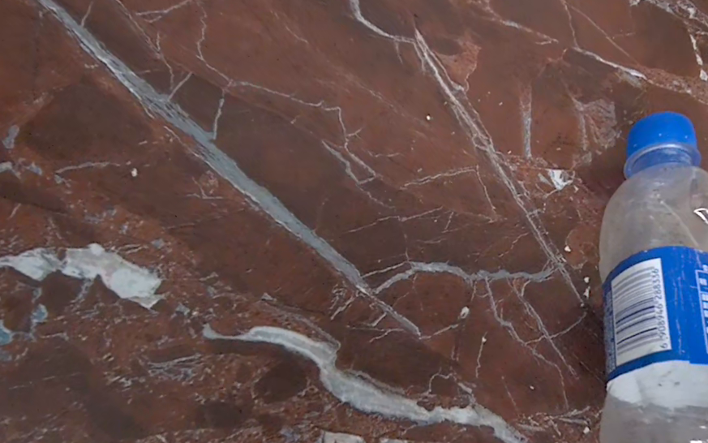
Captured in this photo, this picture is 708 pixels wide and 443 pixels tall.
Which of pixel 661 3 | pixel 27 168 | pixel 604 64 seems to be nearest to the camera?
pixel 27 168

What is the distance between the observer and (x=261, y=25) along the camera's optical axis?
0.831 ft

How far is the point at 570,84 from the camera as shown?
0.872ft

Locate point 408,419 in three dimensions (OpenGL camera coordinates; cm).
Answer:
(2.1, -7.0, -20.0)

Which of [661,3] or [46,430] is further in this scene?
[661,3]

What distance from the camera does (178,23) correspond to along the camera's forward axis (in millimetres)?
248

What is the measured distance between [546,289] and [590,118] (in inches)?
3.56

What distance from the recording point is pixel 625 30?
28.4cm

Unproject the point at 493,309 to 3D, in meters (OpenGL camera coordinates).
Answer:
(0.059, -0.035, -0.219)

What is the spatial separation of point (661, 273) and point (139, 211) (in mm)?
189

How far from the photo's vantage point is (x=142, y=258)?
21.2 centimetres

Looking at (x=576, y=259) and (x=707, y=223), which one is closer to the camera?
(x=707, y=223)

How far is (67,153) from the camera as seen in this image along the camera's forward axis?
223mm

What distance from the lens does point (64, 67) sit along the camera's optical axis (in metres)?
0.235

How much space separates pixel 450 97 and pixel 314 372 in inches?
5.11

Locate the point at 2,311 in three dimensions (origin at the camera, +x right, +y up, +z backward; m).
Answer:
(-0.109, -0.029, -0.201)

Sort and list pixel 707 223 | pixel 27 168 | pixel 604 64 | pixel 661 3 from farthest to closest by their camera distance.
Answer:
pixel 661 3 → pixel 604 64 → pixel 27 168 → pixel 707 223

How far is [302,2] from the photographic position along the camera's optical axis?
0.260 meters

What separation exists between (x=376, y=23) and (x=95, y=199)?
0.135 m

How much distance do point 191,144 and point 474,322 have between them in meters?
0.127

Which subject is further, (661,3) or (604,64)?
(661,3)

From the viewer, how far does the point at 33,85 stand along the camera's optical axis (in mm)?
231

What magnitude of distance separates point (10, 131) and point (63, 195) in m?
0.028
